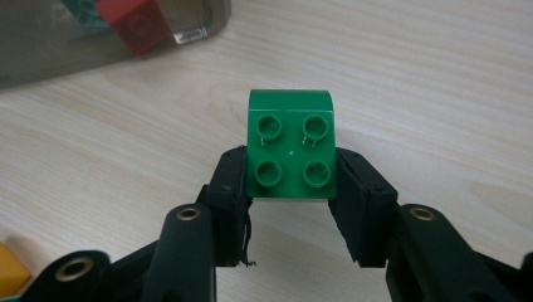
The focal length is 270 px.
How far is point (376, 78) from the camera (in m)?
0.184
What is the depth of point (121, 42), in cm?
18.6
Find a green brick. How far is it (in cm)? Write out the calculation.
Position in the image: (289, 144)
Opposite edges: (291, 89), (291, 198)
Span in pixels = 198 - 89 = 109 px
Real span ≈ 4.1 cm
Distance = focal length · real span / span in pixels = 270 · 4.1 / 109 = 10.2 cm
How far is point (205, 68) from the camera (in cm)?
19.1
